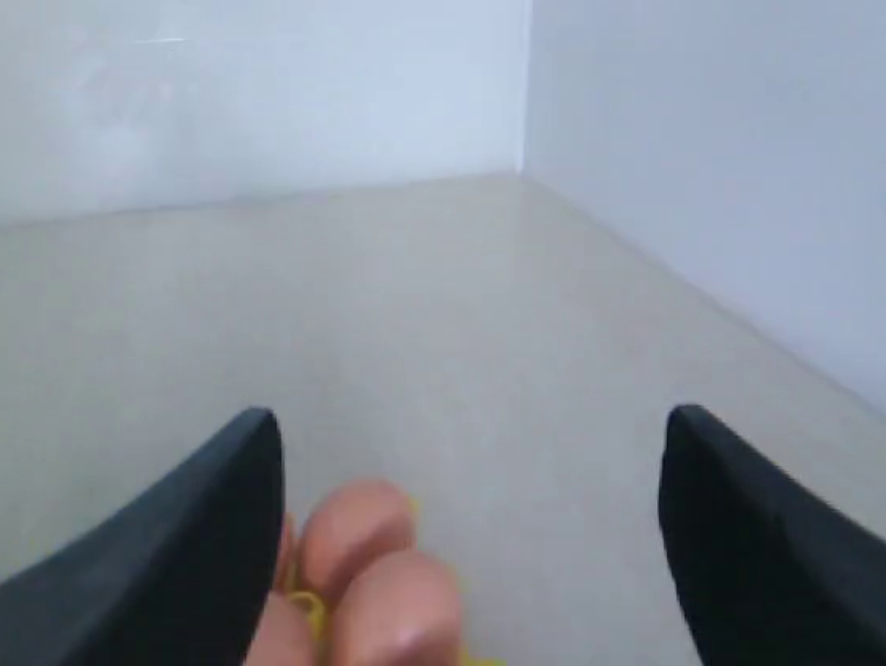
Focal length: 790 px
In the gripper's camera frame, the direction toward the brown egg seen at column 397, row 617 is down.
Taken left-right from the claw, the brown egg seen at column 397, row 617 is located 1.0 inches to the left.
The fingertips would draw even with the brown egg seen at column 397, row 617 after a forward move of 3.7 inches.
